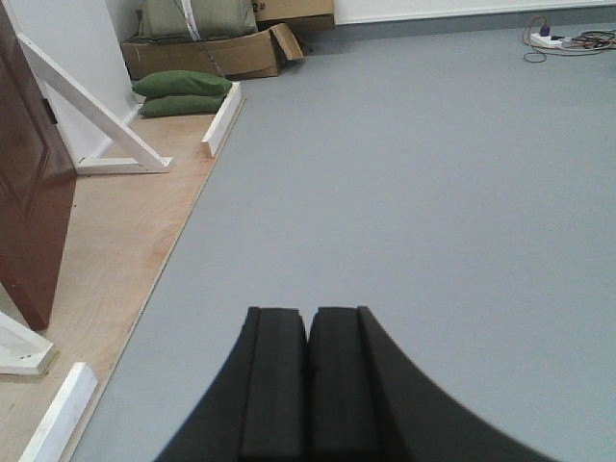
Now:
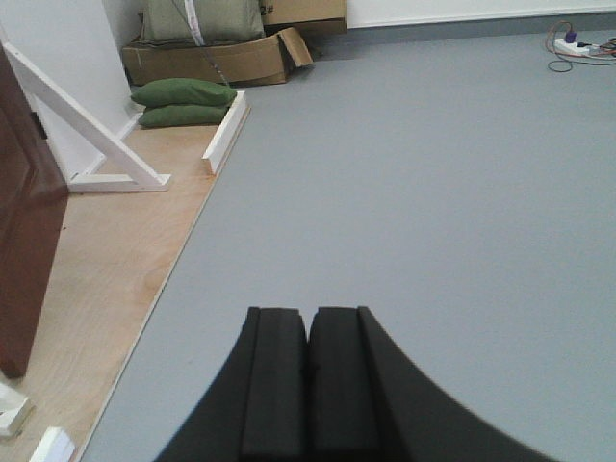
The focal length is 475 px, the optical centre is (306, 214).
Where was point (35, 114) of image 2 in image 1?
[46, 100]
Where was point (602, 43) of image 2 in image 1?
[574, 36]
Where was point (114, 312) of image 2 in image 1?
[126, 274]
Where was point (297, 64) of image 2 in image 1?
[289, 58]
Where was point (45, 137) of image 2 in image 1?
[55, 122]
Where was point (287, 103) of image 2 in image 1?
[279, 93]
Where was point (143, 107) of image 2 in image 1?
[144, 98]
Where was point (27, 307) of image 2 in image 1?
[47, 270]
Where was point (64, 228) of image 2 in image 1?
[74, 206]
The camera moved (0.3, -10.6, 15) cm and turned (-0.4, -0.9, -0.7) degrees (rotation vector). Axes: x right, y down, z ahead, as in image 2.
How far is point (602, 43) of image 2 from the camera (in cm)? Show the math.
Same point in image 1: (574, 36)
Lens distortion: small
Without the rotation = (574, 36) rotated by (0.4, 0.9, 0.7) degrees = (587, 34)
Disparity in x = 587 - 602 = -15 px
Pixels from centre = 587 - 306 = 281 px
Depth = (focal length · move right - pixels from centre · move ahead) / disparity = (475 · 0.3 - 281 · 15) / (-15) = (142.5 - 4215) / (-15) = -4072.5 / (-15) = 271.5 cm
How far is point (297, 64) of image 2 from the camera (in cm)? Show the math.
Same point in image 1: (289, 58)
Lens distortion: small
Without the rotation = (289, 58) rotated by (0.4, 0.9, 0.7) degrees = (298, 54)
Disparity in y = 54 - 64 = -10 px
Pixels from centre = 54 - 214 = -160 px
Depth = (focal length · move down - pixels from centre · move ahead) / disparity = (475 · (-10.6) - (-160) · 15) / (-10) = (-5035 - (-2400)) / (-10) = -2635 / (-10) = 263.5 cm
